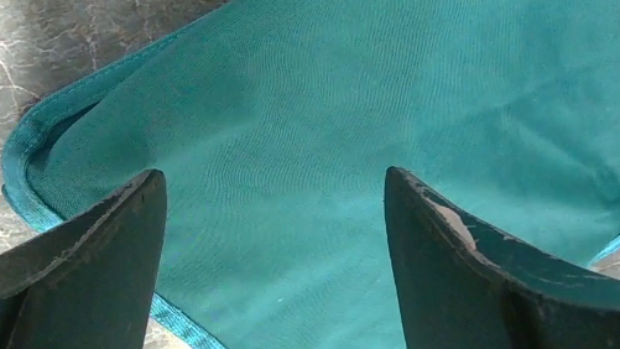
Looking at the image, how far left or right of the fingertips is the cloth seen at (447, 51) (millimetres)? right: 64 millimeters
Let me know the depth of the cloth. In millimetres, please. 196 millimeters
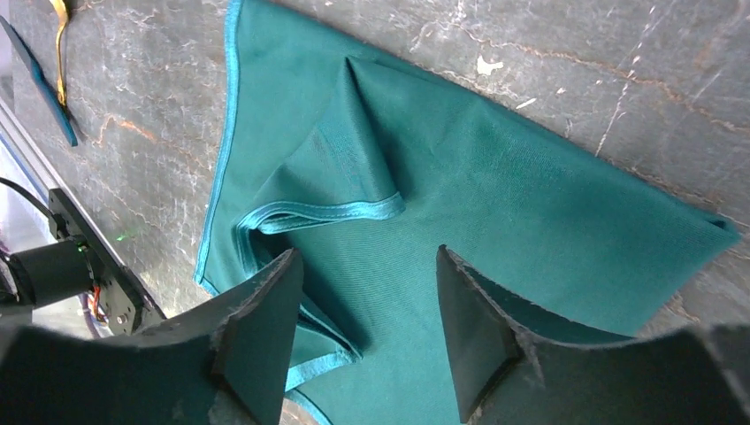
Looking at the image, how far left or right of the fingertips is the gold spoon (millimetres)? left: 319 millimeters
Let me know the depth of the cloth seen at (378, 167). In millimetres, please. 176 millimeters
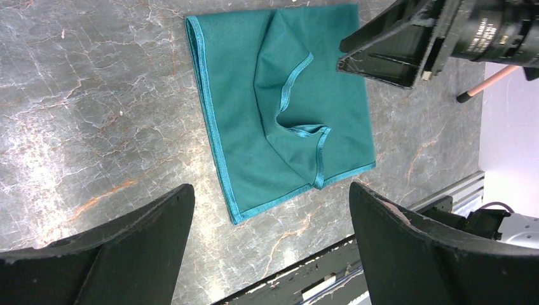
Looking at the image, how far left or right of the fingertips is the cloth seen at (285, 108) (millimetres)? right: 16 millimeters
Let me know the depth of the cloth. In millimetres, please. 311 millimeters
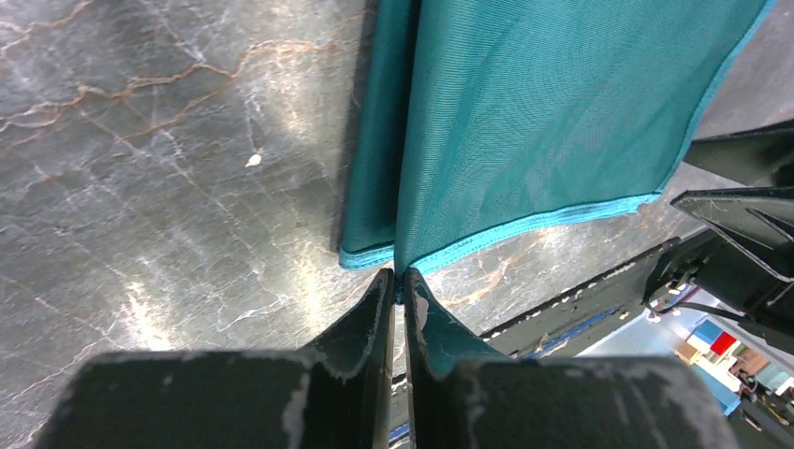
Looking at the image, how far left or right of the fingertips is the cloth seen at (536, 100) (millimetres)? right: 59 millimeters
Let me know the depth of the cloth seen at (536, 100). In millimetres, please. 173 millimeters
